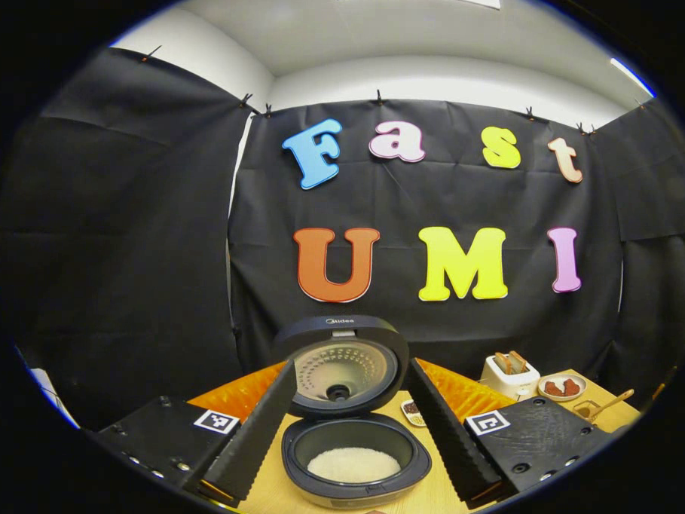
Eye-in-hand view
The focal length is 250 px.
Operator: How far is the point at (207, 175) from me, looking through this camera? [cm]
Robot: Depth: 75.0 cm.
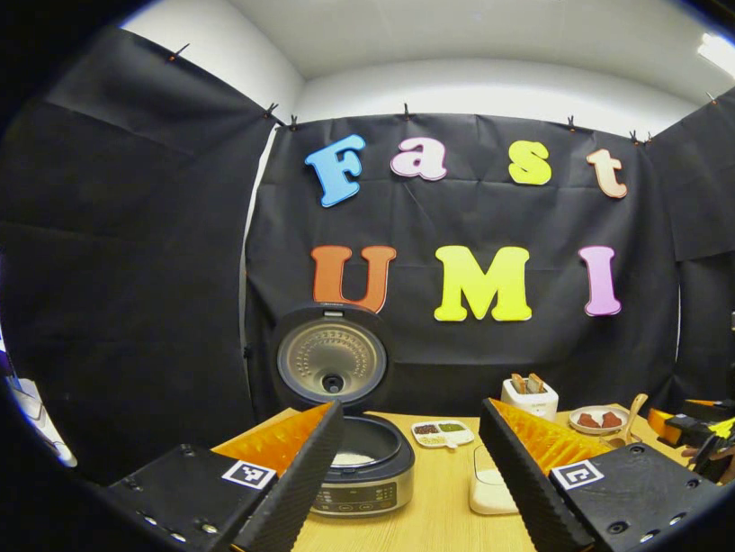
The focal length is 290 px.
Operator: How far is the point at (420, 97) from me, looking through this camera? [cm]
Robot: Depth: 111.2 cm.
